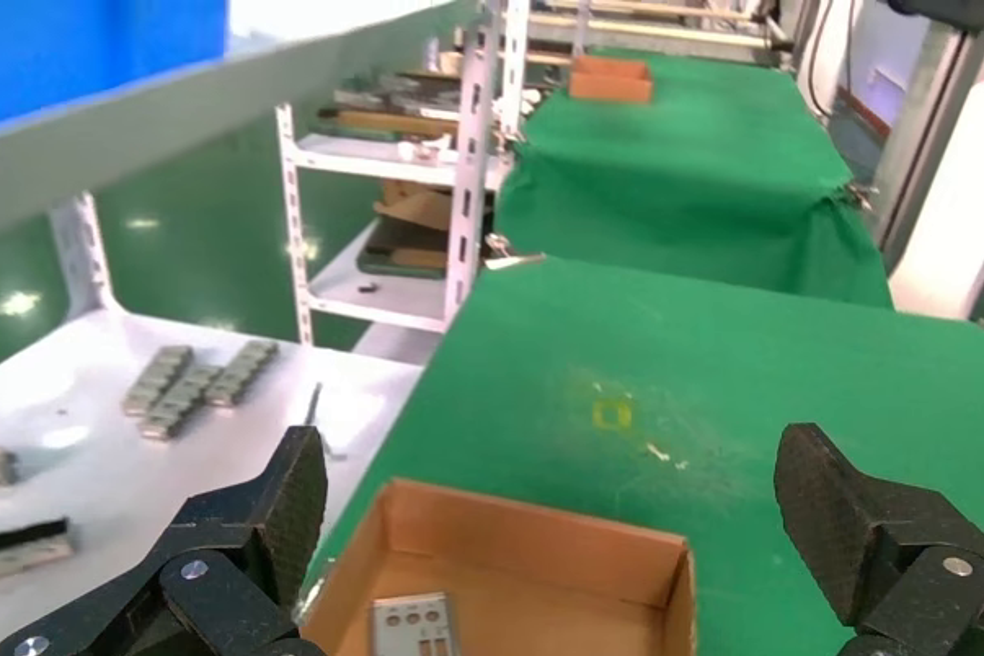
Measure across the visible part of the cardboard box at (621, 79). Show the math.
True size ≈ 17.4 cm
Edge pixels: (572, 77), (652, 81)
Size in the image = √((652 - 572)² + (81 - 77)²) = 80 px
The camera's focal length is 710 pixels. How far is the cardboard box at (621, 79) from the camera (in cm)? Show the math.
Distance from the camera = focal length · true size / size in the image = 710 · 17.4 / 80 = 154.4 cm
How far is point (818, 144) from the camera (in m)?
1.383
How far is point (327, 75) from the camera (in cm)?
33.5
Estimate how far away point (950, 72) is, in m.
1.515
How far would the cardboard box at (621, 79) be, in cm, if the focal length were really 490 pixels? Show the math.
Distance from the camera = focal length · true size / size in the image = 490 · 17.4 / 80 = 106.6 cm
